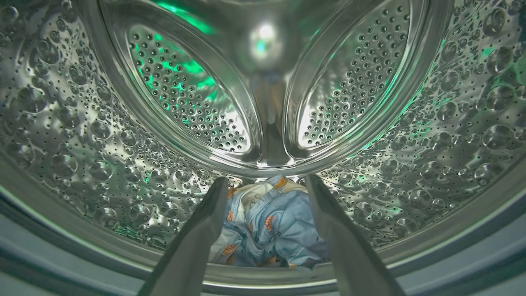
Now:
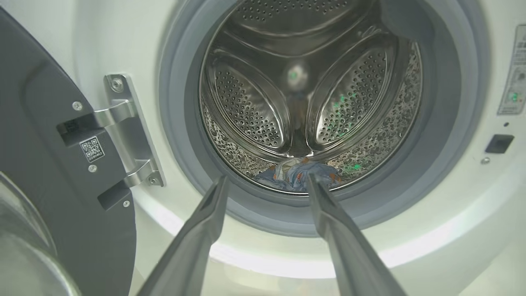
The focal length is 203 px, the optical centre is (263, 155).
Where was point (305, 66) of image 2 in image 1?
[279, 25]
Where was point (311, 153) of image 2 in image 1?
[292, 162]
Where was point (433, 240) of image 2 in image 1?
out of view
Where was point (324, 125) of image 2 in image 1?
[309, 121]
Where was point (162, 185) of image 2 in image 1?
out of view
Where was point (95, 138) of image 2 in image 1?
out of view
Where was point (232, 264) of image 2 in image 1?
out of view
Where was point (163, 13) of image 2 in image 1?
out of view
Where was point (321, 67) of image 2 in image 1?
[307, 27]
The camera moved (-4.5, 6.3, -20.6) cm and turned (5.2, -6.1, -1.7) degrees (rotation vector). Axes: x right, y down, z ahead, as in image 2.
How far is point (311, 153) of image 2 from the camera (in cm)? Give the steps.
In image 1: (292, 162)
Lens distortion: small
Without the rotation = (292, 162) rotated by (-5.2, 6.1, 1.7) degrees = (314, 182)
Disparity in y = 182 - 153 = 29 px
Pixels from centre = 182 - 155 = 27 px
Depth = (focal length * move down - pixels from centre * move ahead) / disparity = (203 * 6.3 - 27 * (-20.6)) / 29 = (1278.9 - (-556.2)) / 29 = 1835.1 / 29 = 63.3 cm
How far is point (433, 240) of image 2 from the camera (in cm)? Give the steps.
In image 1: out of view, so can't triangulate
Depth ≈ 27.9 cm
